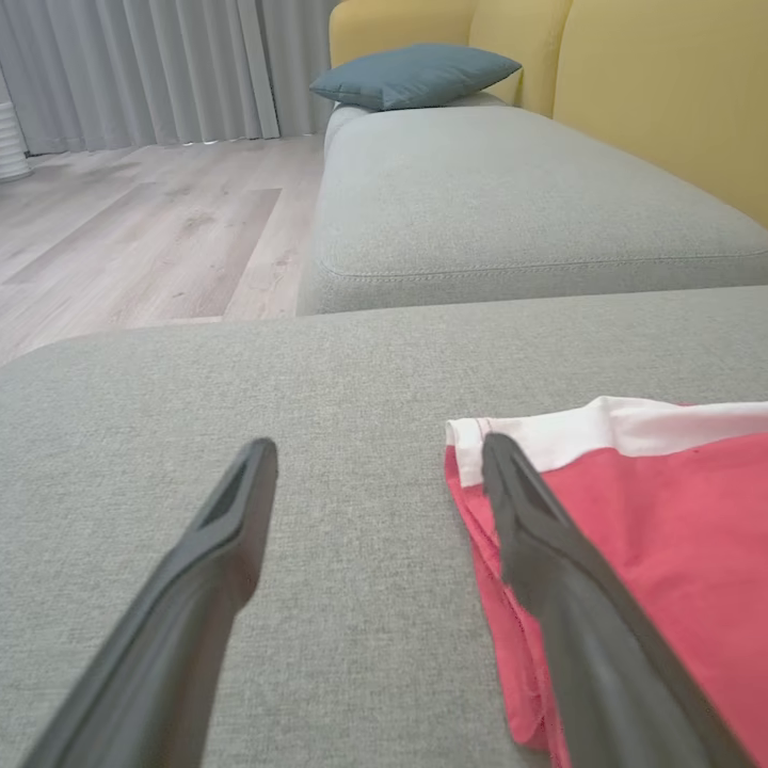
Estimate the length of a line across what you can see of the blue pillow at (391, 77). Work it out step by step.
Physical size ≈ 64.7 cm
Edges: (312, 84), (522, 68)
Apparent size = sqrt((522 - 312)^2 + (84 - 68)^2) = 211 px
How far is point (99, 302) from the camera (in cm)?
135.5
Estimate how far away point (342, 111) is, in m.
1.629
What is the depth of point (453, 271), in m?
0.554
